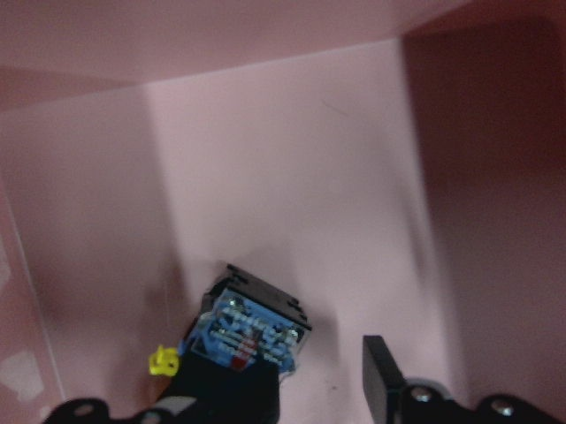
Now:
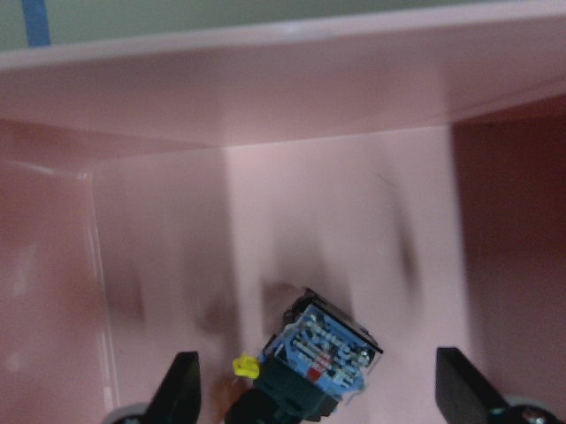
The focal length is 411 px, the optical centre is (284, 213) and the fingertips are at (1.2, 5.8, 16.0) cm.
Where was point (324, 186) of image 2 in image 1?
[264, 125]
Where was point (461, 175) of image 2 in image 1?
[416, 95]
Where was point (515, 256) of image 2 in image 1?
[480, 185]
